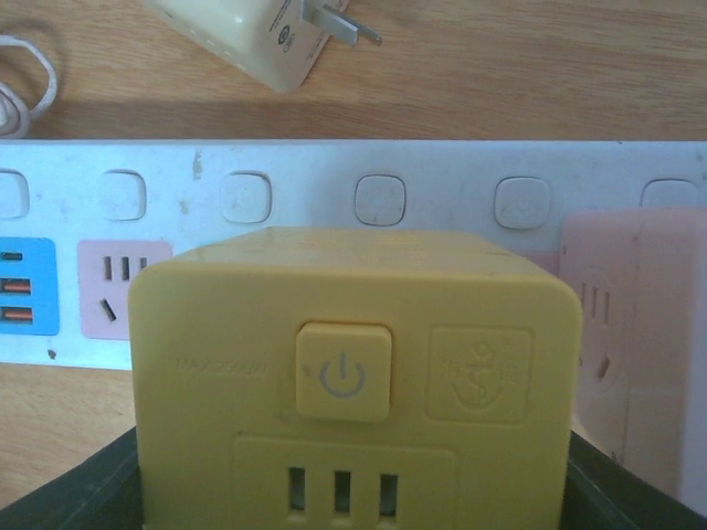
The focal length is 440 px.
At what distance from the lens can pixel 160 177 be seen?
0.454 ft

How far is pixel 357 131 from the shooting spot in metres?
0.160

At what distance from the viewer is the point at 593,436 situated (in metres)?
0.103

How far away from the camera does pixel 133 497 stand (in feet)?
0.201

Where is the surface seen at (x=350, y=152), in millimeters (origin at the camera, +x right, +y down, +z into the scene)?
(0, -33, 132)

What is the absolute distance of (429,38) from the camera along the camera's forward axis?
0.154 m

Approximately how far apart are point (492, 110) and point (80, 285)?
15.5 centimetres

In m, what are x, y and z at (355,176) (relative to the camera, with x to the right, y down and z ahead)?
(0.001, -0.026, 0.132)

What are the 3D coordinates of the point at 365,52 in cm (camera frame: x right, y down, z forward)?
(0.5, -7.6, 15.6)

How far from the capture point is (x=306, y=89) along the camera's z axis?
0.160m

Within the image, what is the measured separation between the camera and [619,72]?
0.149 meters

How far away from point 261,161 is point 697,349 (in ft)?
0.380

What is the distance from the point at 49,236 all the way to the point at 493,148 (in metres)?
0.146

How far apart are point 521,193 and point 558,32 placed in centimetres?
6.7

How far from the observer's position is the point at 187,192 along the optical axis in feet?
0.453

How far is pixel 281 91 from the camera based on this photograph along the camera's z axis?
0.496 feet

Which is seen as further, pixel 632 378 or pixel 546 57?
pixel 546 57

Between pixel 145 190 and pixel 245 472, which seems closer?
pixel 245 472

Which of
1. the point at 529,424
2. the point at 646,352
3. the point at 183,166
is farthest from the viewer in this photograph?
the point at 183,166

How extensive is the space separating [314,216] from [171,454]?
8.6cm

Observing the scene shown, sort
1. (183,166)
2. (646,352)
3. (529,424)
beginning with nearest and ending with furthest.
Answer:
(529,424) → (646,352) → (183,166)

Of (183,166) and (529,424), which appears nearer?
(529,424)

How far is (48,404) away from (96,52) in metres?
0.147
